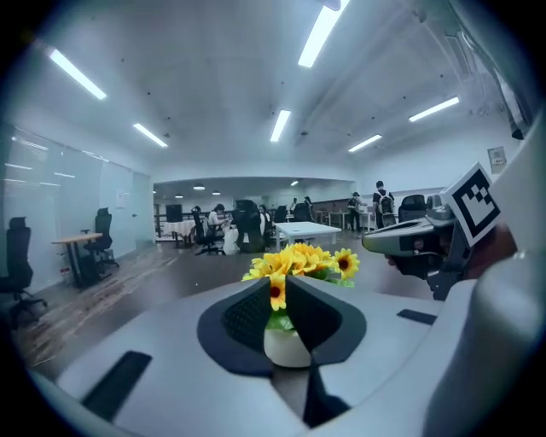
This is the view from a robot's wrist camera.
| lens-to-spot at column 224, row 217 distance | 9 feet |
